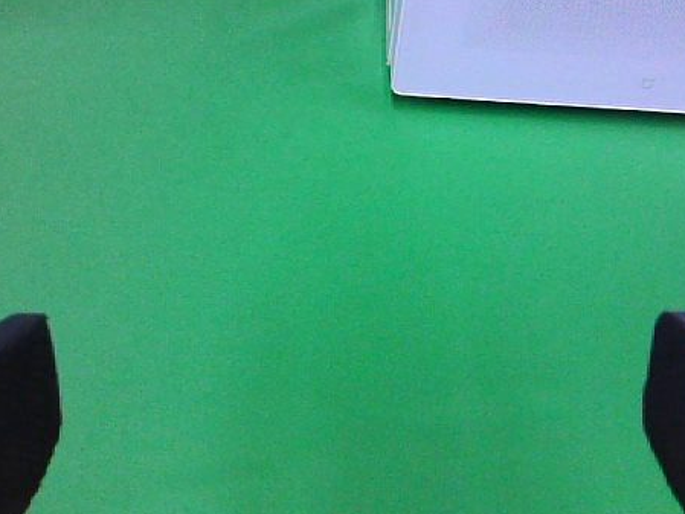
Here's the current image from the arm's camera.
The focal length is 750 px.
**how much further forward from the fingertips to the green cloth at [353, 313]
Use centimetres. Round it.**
24 cm

